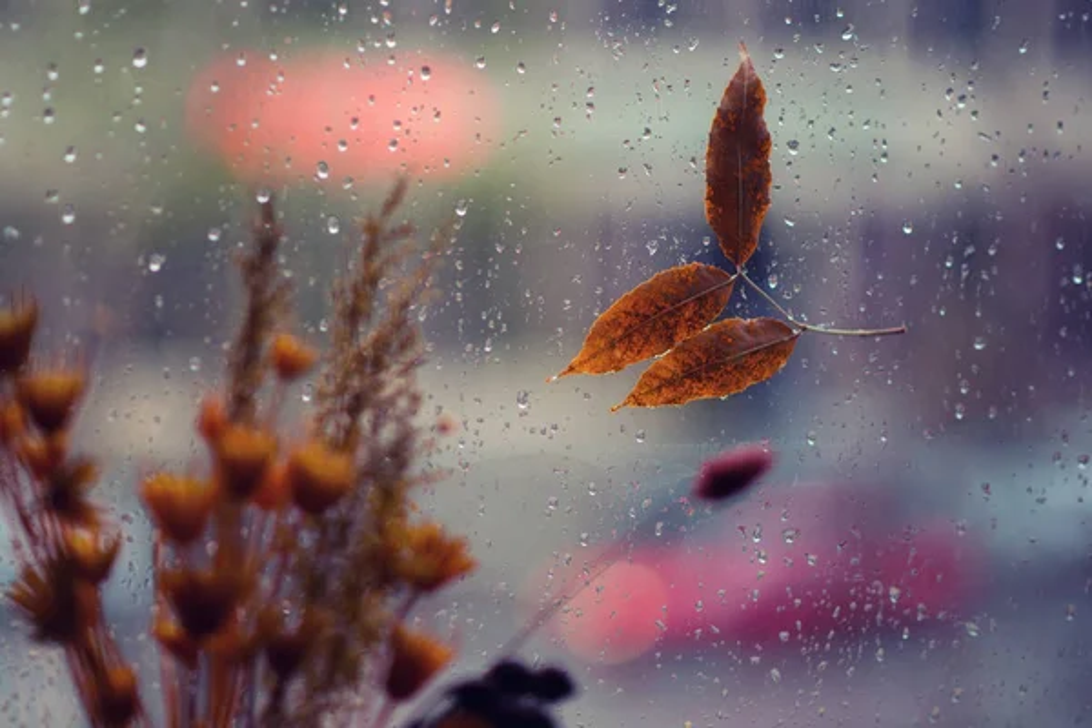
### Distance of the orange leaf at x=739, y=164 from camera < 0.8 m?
Yes.

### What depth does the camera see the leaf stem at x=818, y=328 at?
0.561 m.

